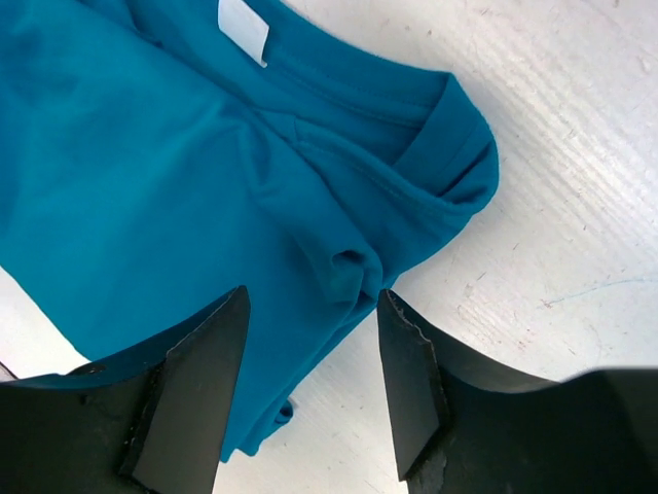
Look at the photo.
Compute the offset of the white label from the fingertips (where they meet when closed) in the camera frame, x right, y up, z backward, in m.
-0.029, 0.108, -0.008

